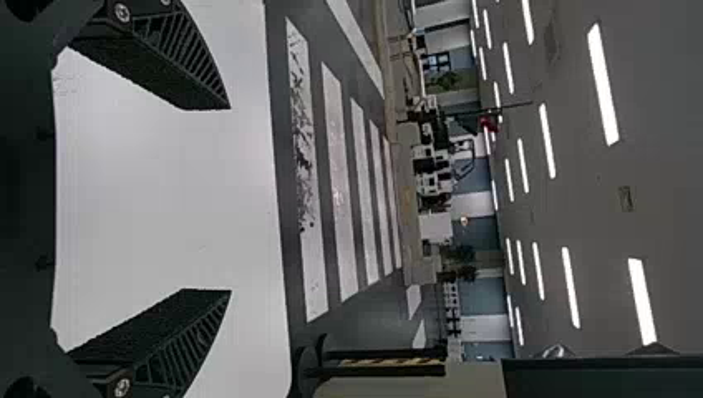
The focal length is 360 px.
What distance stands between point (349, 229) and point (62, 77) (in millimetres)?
3324

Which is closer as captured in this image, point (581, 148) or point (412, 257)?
point (581, 148)

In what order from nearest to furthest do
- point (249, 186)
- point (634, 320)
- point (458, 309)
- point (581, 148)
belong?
point (249, 186), point (634, 320), point (581, 148), point (458, 309)

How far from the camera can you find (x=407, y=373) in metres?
2.077

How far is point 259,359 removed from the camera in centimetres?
55.4

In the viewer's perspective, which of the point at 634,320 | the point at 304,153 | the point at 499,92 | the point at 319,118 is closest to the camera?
the point at 304,153

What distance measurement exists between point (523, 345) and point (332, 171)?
10.534m

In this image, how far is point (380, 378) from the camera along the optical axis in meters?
2.528

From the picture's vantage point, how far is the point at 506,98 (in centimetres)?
918.1

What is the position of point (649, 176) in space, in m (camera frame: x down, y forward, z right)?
(-0.180, 3.079, 2.518)

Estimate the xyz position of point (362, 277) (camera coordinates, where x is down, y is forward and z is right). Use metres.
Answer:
(0.857, 3.845, 0.054)

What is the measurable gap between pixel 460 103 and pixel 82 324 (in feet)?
48.901

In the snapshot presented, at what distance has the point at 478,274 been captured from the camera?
46.605ft

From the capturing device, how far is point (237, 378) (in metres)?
0.499

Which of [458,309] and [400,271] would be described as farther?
[458,309]

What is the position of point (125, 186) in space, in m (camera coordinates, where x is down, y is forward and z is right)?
(-0.011, 0.365, -0.237)

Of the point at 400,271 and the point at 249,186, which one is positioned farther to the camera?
the point at 400,271

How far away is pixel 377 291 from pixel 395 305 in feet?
3.637

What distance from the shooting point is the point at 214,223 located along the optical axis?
49.2 centimetres

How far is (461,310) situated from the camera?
1414.1cm

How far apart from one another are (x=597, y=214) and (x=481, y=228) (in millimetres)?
10252

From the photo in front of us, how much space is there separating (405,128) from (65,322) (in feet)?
22.270

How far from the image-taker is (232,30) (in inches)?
23.50
